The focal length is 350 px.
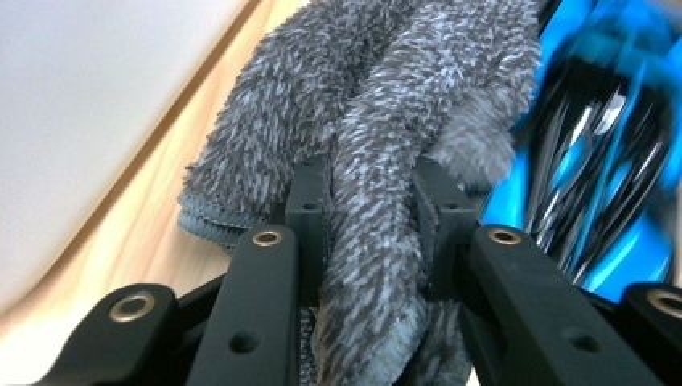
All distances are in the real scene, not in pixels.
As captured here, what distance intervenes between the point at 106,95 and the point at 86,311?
7.2 cm

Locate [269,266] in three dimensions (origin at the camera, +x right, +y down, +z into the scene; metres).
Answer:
(-0.014, 0.014, 0.066)

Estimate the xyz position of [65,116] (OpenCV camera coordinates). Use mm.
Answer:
(-77, -22, 97)

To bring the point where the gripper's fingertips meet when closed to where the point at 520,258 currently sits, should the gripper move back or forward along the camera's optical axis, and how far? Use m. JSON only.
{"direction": "back", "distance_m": 0.041}

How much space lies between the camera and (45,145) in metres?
0.095

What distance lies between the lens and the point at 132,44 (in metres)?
0.108

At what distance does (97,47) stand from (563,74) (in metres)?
0.141

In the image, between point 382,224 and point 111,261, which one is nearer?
point 382,224

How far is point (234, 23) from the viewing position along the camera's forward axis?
15.5 centimetres

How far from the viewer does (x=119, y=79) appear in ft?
0.356

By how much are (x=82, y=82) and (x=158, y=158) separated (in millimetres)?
41

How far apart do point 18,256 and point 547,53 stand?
6.79 inches

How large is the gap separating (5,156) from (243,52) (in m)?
0.093

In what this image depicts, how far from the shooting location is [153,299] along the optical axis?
0.061 metres

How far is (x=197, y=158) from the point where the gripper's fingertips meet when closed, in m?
0.067

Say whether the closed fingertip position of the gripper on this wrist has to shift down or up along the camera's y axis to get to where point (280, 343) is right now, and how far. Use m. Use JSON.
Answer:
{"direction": "down", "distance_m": 0.026}

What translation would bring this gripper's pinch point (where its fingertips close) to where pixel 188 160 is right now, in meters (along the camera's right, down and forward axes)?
(-0.064, -0.008, 0.027)

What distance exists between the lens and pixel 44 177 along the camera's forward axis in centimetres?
9.7

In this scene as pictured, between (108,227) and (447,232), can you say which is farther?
(108,227)

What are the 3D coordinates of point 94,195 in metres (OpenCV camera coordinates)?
(-0.083, 0.001, 0.116)

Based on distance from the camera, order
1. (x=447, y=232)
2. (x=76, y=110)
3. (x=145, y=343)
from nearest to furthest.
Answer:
(x=145, y=343) < (x=447, y=232) < (x=76, y=110)

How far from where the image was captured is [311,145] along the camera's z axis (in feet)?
0.332

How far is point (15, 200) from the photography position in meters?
0.092

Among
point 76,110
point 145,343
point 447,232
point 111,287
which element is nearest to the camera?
point 145,343

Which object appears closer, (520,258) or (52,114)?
(520,258)

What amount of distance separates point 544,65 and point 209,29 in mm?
122

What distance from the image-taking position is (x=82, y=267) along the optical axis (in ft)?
0.397
